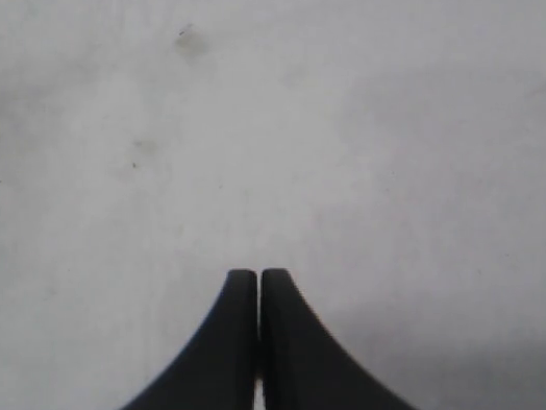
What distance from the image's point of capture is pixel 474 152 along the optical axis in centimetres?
19.6

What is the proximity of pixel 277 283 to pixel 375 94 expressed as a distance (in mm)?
132

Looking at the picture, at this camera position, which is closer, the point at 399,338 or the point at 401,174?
the point at 399,338

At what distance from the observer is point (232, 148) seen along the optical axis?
0.213 meters

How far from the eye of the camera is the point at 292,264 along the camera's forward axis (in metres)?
0.186

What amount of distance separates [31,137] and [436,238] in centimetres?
18.1

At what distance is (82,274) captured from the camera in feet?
0.646

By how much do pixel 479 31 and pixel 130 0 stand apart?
17.7 centimetres

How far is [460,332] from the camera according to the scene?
168 millimetres

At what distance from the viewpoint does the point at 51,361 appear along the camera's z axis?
183 millimetres

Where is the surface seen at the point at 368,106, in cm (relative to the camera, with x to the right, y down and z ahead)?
(4.0, -4.1, 21.3)

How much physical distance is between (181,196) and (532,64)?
15.4cm

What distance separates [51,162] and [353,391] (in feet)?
0.630

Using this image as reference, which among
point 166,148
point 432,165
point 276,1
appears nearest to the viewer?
point 432,165

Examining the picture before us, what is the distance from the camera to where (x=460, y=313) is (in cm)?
17.1

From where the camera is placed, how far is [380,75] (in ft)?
0.721

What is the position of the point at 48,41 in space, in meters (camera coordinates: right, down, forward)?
(-0.119, -0.086, 0.262)

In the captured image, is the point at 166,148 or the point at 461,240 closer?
the point at 461,240

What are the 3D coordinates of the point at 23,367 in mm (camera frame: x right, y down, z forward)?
(-88, 57, 184)

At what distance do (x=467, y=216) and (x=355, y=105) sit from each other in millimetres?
64

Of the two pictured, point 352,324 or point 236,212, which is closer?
point 352,324

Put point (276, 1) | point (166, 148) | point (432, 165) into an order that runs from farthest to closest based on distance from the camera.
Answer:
point (276, 1) → point (166, 148) → point (432, 165)

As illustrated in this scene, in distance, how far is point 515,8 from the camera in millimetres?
226
